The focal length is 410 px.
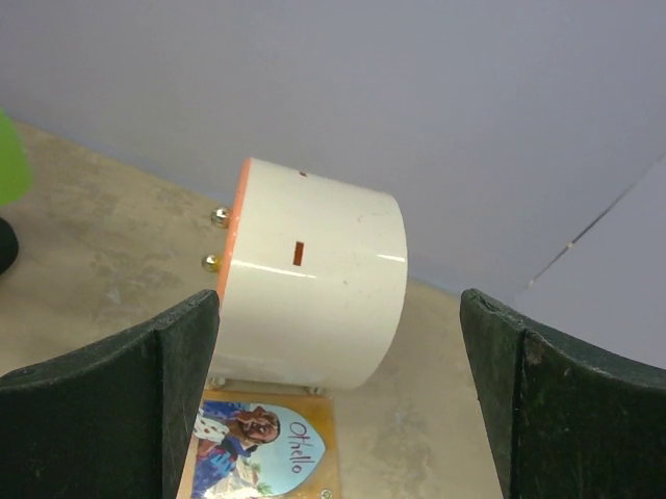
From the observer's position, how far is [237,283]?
1.129 ft

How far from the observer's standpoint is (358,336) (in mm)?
387

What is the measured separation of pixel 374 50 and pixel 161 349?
20.28 inches

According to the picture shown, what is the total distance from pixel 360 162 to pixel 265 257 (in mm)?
328

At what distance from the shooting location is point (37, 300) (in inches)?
19.82

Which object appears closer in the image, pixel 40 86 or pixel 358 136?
pixel 358 136

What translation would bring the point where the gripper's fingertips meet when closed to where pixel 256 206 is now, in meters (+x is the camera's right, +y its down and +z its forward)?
(-0.074, -0.060, 0.218)

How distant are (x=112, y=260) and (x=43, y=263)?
83 millimetres

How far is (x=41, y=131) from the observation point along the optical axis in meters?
0.69

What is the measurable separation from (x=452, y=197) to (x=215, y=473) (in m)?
0.49

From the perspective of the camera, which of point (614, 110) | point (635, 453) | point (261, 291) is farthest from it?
point (614, 110)

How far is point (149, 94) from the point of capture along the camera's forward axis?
0.62m

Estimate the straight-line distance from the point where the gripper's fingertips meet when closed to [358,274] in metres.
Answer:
0.23

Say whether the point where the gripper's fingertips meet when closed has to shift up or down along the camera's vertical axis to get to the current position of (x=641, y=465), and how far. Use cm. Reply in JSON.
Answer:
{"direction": "down", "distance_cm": 1.7}

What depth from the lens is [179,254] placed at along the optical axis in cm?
61.5

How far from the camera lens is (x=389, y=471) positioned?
50.1cm

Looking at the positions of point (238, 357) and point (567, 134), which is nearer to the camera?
point (238, 357)

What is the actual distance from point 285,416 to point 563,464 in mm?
461

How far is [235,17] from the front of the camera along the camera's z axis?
52.4 centimetres

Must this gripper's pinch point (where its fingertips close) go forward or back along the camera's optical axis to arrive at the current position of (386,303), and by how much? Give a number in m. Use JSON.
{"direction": "forward", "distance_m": 0.233}

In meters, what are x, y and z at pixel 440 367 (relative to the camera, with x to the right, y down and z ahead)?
(0.155, 0.173, 0.628)

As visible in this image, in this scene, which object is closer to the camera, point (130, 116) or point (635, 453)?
point (635, 453)

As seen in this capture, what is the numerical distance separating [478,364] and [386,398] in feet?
1.52

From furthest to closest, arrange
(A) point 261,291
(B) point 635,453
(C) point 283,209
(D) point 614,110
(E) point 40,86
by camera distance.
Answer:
1. (E) point 40,86
2. (D) point 614,110
3. (C) point 283,209
4. (A) point 261,291
5. (B) point 635,453

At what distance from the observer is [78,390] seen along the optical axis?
0.232ft

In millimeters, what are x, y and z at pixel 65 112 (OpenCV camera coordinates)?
(-456, -236, 669)

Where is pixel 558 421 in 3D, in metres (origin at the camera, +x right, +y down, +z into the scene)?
(0.045, 0.034, 0.083)
